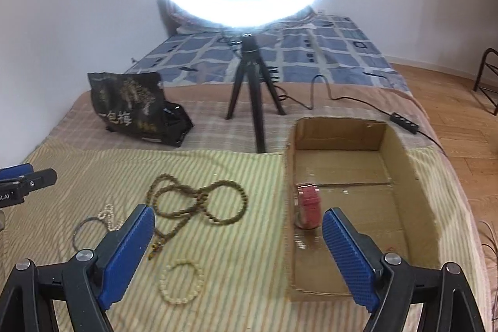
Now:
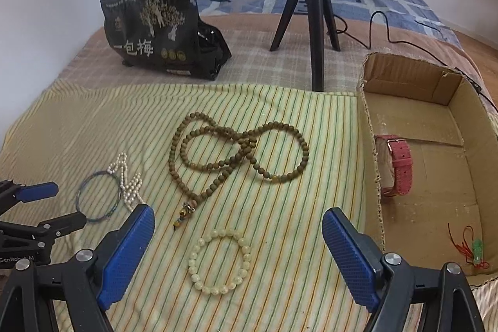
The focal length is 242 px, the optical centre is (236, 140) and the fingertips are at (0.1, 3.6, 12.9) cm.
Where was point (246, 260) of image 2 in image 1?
[200, 279]
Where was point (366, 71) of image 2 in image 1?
[297, 133]
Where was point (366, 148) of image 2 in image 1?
[290, 195]
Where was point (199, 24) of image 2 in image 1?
[165, 102]
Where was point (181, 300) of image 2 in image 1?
[154, 309]
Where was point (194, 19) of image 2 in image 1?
[161, 99]
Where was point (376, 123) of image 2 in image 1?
[305, 175]
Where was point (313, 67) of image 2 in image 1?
[256, 133]
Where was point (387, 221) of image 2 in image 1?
[309, 248]
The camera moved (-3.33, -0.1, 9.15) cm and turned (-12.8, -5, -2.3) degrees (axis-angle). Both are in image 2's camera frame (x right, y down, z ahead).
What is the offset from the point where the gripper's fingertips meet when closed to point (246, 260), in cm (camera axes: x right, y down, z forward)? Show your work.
Same point in image 1: (200, 279)
Lens distortion: too large to triangulate
Estimated depth ≈ 19.2 cm
Right of the camera ≈ 0.9 cm
Down from the camera ≈ 10.5 cm
From the fingertips = (right, down, depth) − fingertips = (0.9, 10.5, 19.2) − (0.1, 3.6, 12.9) = (0.8, 6.9, 6.3) cm
Between the fingers? no
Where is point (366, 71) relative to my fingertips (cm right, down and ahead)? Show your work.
Same point in image 1: (297, 133)
Lens distortion: too large to triangulate
Estimated depth ≈ 26.7 cm
Right of the camera ≈ 16.6 cm
Down from the camera ≈ -8.8 cm
From the fingertips = (right, down, depth) − fingertips = (16.6, -8.8, 26.7) − (0.1, 3.6, 12.9) = (16.5, -12.4, 13.8) cm
Between the fingers? no
